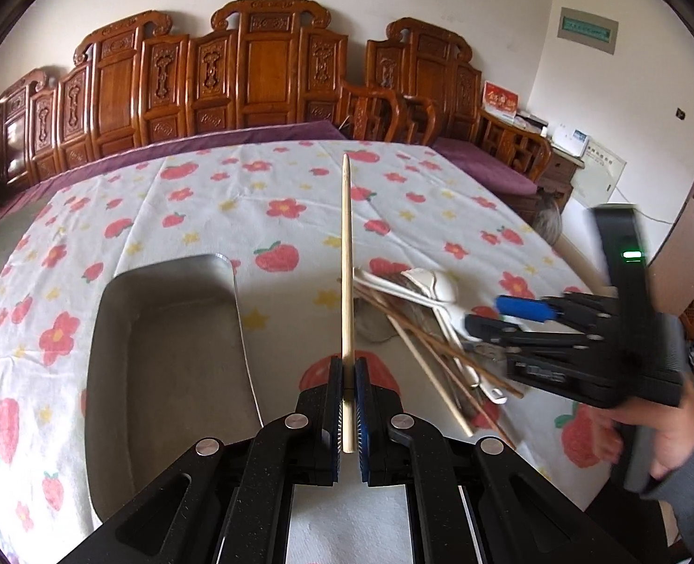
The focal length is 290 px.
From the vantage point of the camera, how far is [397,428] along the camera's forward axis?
0.233 feet

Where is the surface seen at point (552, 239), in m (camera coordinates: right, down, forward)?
(1.321, -0.290, 1.492)

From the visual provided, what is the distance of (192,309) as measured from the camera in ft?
0.793

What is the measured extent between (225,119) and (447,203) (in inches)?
41.15

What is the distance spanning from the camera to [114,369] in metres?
0.165

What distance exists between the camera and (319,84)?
1059mm

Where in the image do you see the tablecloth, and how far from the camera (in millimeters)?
(279, 196), 413 millimeters

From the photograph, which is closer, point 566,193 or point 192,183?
point 192,183

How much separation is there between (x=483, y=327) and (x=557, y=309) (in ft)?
0.230

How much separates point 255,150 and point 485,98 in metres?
1.492

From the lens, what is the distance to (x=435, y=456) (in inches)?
2.29

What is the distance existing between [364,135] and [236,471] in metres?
1.069

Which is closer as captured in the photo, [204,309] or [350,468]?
[350,468]

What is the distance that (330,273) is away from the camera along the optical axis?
1.002ft

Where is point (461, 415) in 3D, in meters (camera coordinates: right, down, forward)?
(0.093, 0.107, 0.201)

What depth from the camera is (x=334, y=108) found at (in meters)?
1.141

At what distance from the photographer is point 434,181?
53.9 cm

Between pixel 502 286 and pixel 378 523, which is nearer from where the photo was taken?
pixel 378 523
